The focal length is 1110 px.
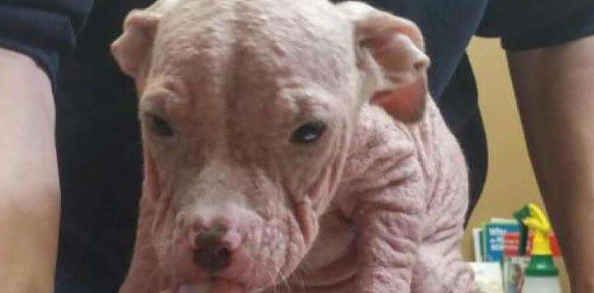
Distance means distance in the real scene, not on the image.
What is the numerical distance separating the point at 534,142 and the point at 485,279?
697 millimetres

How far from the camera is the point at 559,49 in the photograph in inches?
58.1

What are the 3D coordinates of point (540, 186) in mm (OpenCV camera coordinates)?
(341, 57, 1552)

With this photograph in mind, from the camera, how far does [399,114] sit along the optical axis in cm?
87

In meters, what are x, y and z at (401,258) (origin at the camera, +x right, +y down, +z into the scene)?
(0.09, 0.09, 0.94)

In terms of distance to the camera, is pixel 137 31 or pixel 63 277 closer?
pixel 137 31

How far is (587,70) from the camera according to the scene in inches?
57.7

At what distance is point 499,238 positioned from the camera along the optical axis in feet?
8.32

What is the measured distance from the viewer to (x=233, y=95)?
683 mm

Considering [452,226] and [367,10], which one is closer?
[367,10]

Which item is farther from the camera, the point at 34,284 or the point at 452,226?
the point at 452,226

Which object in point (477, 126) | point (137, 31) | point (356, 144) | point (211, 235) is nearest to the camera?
point (211, 235)

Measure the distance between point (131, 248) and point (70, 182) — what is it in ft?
0.32

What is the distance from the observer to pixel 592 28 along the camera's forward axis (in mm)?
1464

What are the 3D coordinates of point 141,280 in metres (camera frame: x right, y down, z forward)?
(-0.12, 0.10, 0.84)

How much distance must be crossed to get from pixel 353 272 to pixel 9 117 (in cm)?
32

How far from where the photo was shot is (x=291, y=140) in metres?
0.70

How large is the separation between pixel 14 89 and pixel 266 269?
1.24ft

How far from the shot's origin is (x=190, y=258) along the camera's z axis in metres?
0.65

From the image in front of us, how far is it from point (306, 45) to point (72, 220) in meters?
0.55

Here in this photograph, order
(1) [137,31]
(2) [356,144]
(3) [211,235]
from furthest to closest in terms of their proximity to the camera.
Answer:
(2) [356,144]
(1) [137,31]
(3) [211,235]

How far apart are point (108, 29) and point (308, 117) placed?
1.69 feet

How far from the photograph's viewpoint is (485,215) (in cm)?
277
